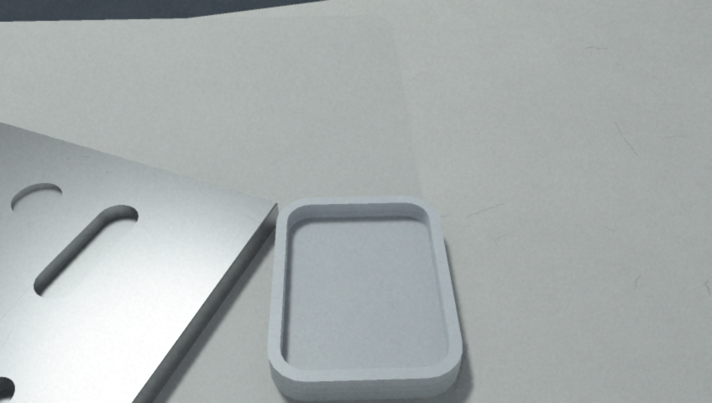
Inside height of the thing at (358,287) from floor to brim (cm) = 0.8
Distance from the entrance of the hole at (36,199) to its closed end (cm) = 0.3
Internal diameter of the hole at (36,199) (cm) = 2.1
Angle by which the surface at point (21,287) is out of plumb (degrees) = 90
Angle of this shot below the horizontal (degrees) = 43
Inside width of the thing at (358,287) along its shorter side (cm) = 5.9
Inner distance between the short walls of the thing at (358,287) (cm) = 8.1
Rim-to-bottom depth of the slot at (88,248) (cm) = 0.7
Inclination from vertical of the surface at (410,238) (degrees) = 90
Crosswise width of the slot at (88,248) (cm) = 1.8
